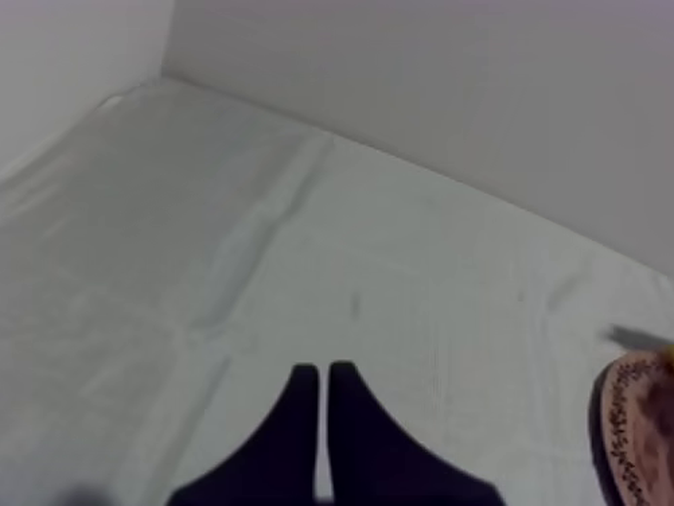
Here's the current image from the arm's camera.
Comparing how far point 18,454 and point 363,261 are from the camera, the nearer is point 18,454.
Measured point to point, point 545,46 and the cloth near 263,242 are 384 mm apart.
The cloth near 263,242 lies at roughly 437 mm from the camera.
From the lens, point 57,108 is about 470 mm away.
Checking point 603,187 against point 102,30, the farther from the camera turns out to be point 603,187.
The picture puts point 608,70 at a depth of 517 mm.
The direct distance between point 102,30 and point 603,187 works out to 613 mm.
The depth at point 545,46 is 522 mm.
